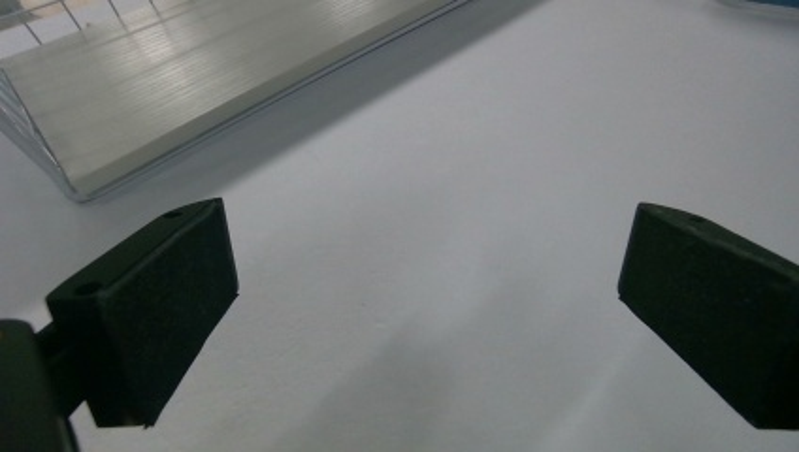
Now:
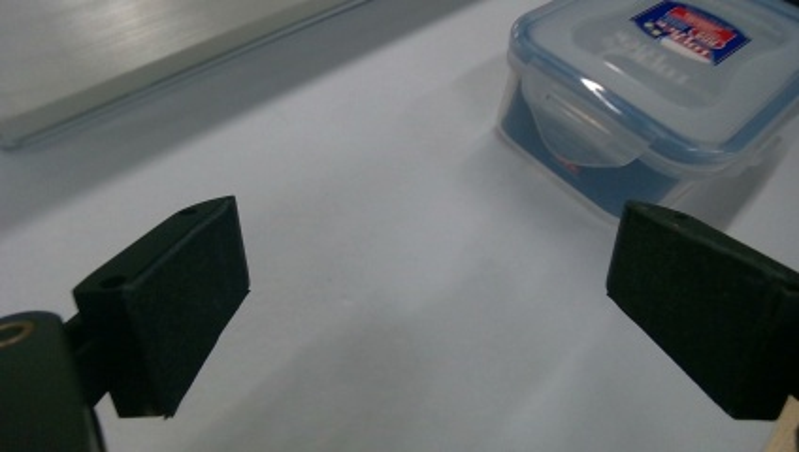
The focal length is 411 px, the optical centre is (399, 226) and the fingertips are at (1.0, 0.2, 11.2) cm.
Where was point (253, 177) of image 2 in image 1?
[293, 211]
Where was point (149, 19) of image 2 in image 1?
[195, 79]
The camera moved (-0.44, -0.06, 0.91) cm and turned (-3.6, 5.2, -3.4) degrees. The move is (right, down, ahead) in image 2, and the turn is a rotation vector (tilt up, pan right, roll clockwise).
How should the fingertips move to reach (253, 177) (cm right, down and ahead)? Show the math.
Match in image 1: (293, 211)
Lens distortion: small
With the camera's turn undone = (293, 211) rotated by (3.6, -5.2, 3.4) degrees = (253, 177)
Shift in x = 253 - 253 = 0 px, too small to triangulate
Estimated depth: about 17.2 cm
Right of the camera = (x - centre x) * depth / focal length = (253 - 399) * 17.2 / 411 = -6.1 cm
Down from the camera = (y - centre y) * depth / focal length = (177 - 226) * 17.2 / 411 = -2.1 cm
From the fingertips = (right, down, depth) - fingertips = (-6.1, -2.1, 17.2) - (1.0, 0.2, 11.2) = (-7.1, -2.3, 6.0) cm
Would the fingertips close on that exact spot? no
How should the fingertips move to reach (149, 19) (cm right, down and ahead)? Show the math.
Match in image 1: (195, 79)
Lens distortion: small
With the camera's turn undone = (195, 79) rotated by (3.6, -5.2, 3.4) degrees = (151, 27)
Shift in y = 27 - 19 = 8 px, too small to triangulate
Estimated depth: about 20.6 cm
Right of the camera: about -12.7 cm
Down from the camera: about -10.5 cm
From the fingertips = (right, down, depth) - fingertips = (-12.7, -10.5, 20.6) - (1.0, 0.2, 11.2) = (-13.7, -10.7, 9.4) cm
Would the fingertips close on that exact spot? no
